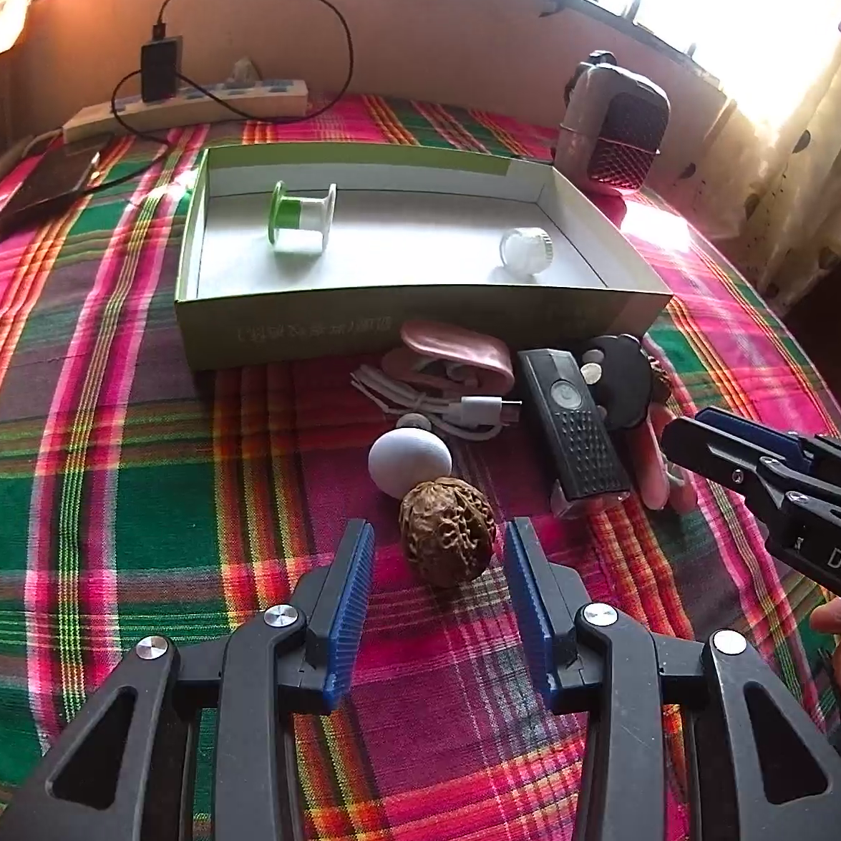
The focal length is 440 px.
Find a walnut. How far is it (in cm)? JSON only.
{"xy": [446, 521], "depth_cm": 11.4}
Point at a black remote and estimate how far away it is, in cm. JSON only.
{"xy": [590, 469], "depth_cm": 14.4}
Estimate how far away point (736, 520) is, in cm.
17.8
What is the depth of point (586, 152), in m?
0.325
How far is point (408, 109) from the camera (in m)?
0.425
